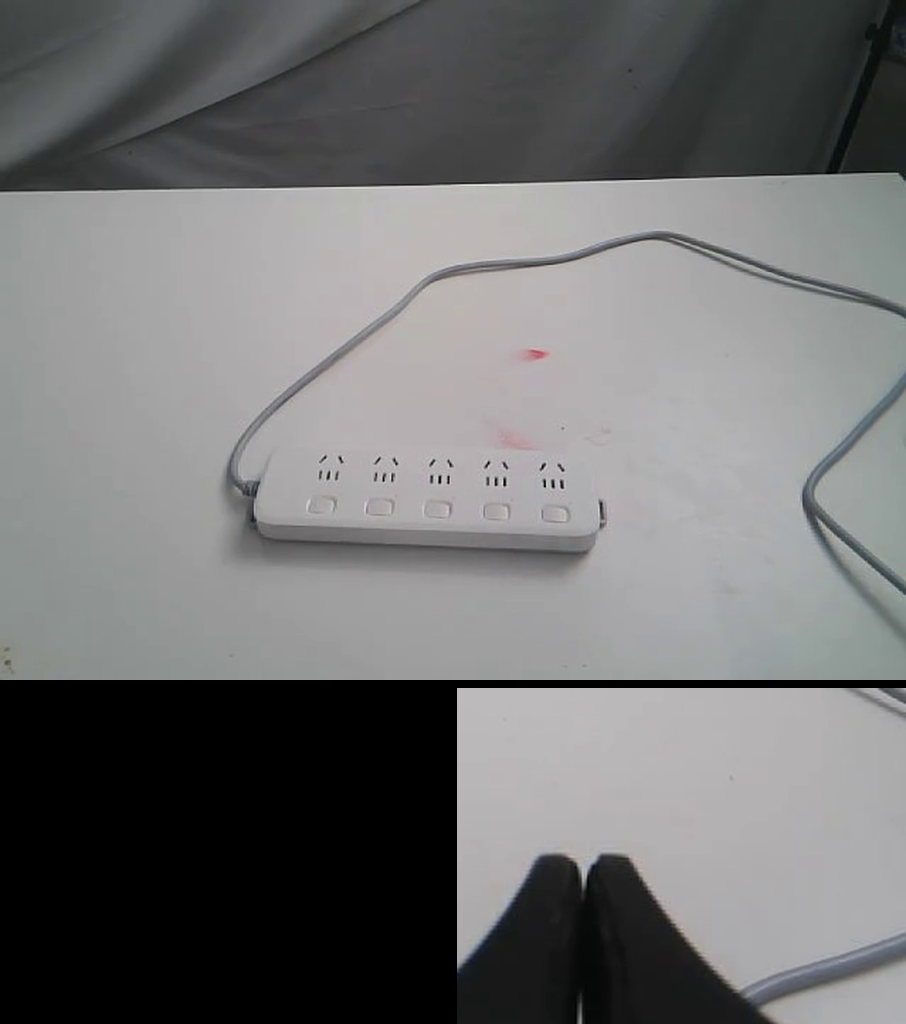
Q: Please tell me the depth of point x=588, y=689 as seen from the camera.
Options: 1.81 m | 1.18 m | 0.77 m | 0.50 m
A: 0.50 m
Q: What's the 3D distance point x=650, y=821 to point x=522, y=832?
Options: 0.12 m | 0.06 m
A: 0.06 m
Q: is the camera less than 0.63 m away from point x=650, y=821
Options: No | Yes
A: Yes
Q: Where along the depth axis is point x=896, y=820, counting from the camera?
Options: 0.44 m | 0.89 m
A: 0.44 m
